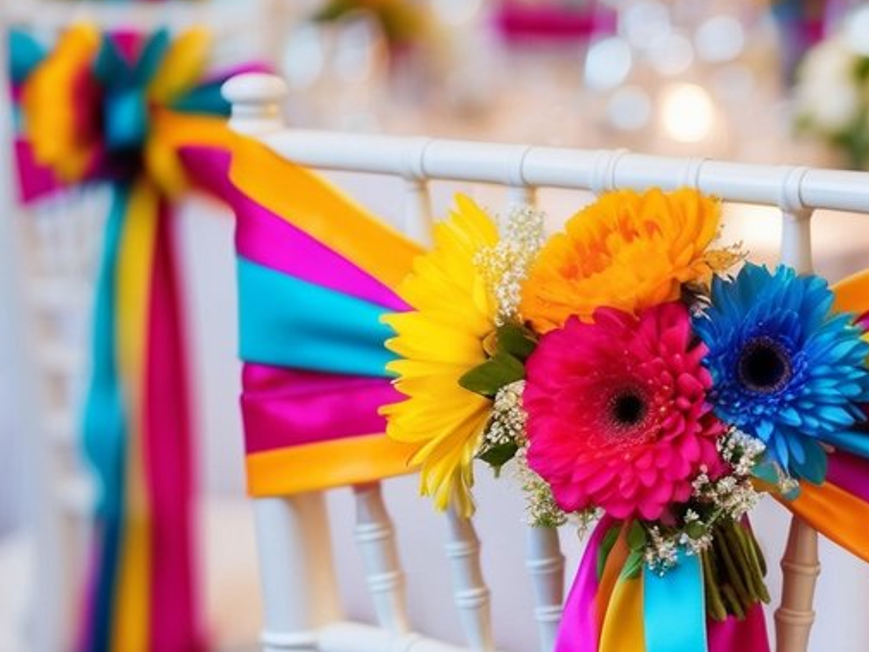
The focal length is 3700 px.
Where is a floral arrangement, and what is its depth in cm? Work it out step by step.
Location: (622, 375)
Edge pixels: (391, 315), (844, 429)
Apparent size = √((844 − 391)² + (429 − 315)²) = 467 px
Physical size ≈ 18.8 cm
Depth = focal length × physical size ÷ apparent size = 3700 × 18.8 ÷ 467 = 149.0 cm
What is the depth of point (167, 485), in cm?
279.1
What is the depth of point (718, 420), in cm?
149.0
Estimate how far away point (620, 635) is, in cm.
155.5
